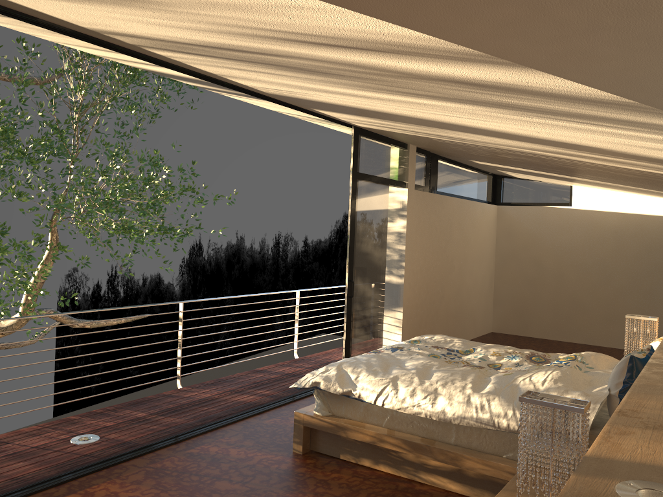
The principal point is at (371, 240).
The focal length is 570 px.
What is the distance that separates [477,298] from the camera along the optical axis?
8354 mm

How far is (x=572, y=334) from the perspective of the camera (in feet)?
27.3

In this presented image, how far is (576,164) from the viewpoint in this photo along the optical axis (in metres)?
5.32

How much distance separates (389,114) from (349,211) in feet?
4.76

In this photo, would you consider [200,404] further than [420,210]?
No

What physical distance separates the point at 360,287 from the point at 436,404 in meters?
2.48

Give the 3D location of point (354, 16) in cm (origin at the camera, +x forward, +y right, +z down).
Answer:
(192, -6, -75)

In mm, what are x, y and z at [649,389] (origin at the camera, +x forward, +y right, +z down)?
(1906, 924, 500)

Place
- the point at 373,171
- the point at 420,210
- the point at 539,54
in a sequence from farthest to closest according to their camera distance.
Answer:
the point at 420,210, the point at 373,171, the point at 539,54

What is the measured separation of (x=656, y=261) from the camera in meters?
7.74

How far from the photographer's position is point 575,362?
3868 millimetres

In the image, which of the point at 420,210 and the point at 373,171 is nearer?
the point at 373,171

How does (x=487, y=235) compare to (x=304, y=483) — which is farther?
(x=487, y=235)

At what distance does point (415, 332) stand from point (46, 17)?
16.1ft

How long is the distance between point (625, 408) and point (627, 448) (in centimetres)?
36

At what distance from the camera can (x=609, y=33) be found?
6.06 feet

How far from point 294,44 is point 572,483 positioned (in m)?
2.04

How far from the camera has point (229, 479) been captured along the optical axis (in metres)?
3.31

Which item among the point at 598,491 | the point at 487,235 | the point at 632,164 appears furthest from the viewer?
the point at 487,235

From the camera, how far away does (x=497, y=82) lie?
2.53 meters

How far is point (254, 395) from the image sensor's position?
4.97 metres

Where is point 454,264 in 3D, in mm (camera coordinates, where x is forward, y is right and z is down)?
(7597, 1105, 324)

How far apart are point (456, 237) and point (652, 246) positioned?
271 centimetres
